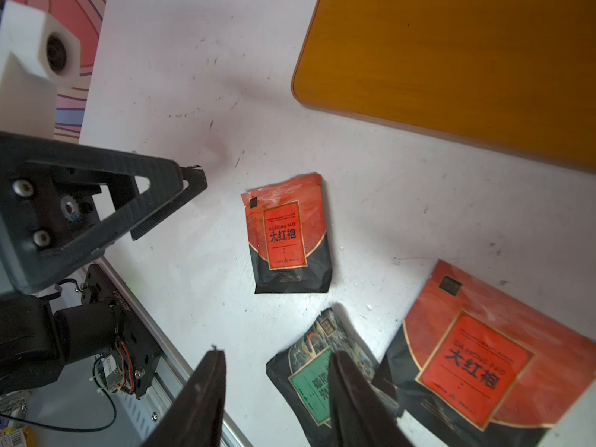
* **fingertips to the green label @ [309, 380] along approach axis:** 6.1 cm
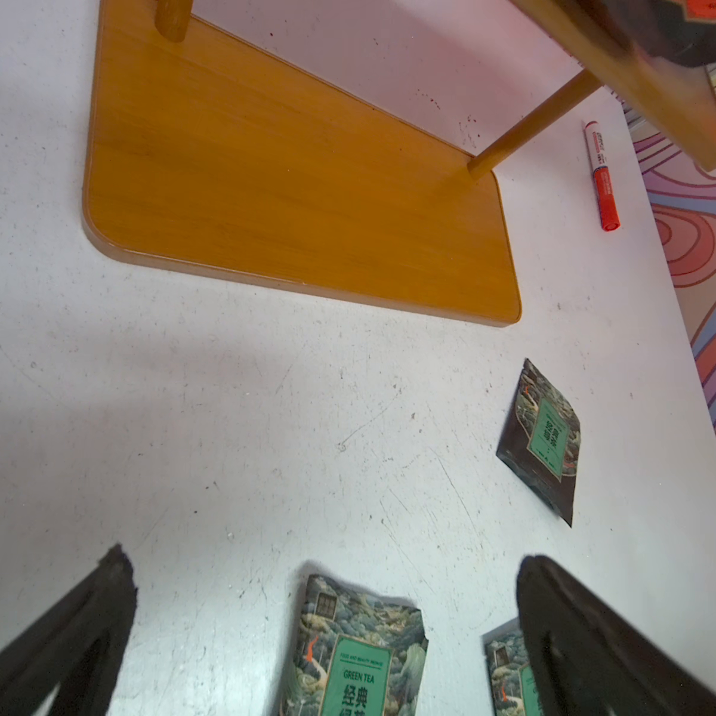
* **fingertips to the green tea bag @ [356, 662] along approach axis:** 3.8 cm
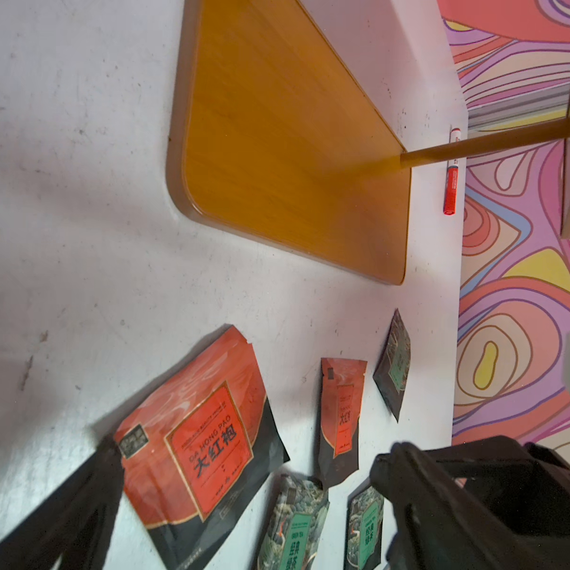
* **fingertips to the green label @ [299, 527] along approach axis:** 5.5 cm
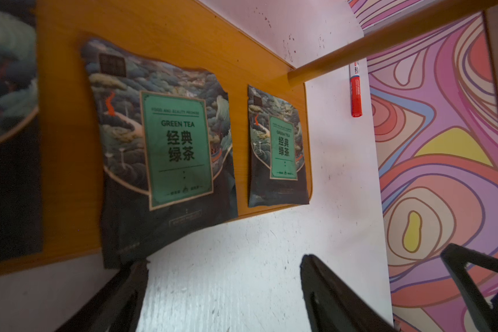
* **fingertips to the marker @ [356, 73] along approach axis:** 34.5 cm
